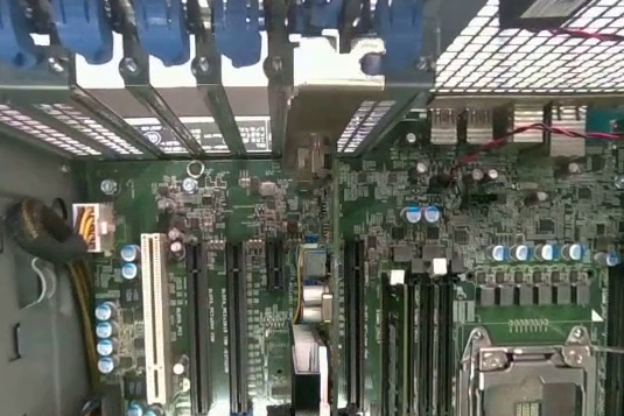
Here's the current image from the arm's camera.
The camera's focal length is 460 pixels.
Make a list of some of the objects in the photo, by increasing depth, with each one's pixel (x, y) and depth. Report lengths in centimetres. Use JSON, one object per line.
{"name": "white pci slot", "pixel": [154, 279], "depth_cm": 22.8}
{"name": "blue capacitor", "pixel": [105, 311], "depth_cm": 23.1}
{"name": "blue capacitor", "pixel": [432, 213], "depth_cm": 23.1}
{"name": "blue capacitor", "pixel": [128, 253], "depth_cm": 23.2}
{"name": "blue capacitor", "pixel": [104, 346], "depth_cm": 23.2}
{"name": "blue capacitor", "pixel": [412, 214], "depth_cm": 23.2}
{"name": "blue capacitor", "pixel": [130, 270], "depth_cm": 23.2}
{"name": "black ram slot", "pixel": [196, 256], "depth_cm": 23.3}
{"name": "blue capacitor", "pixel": [106, 365], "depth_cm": 23.3}
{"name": "black ram slot", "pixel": [274, 249], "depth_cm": 23.7}
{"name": "black pcie slot", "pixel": [353, 263], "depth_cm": 23.7}
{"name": "black pcie slot", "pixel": [236, 269], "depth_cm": 23.8}

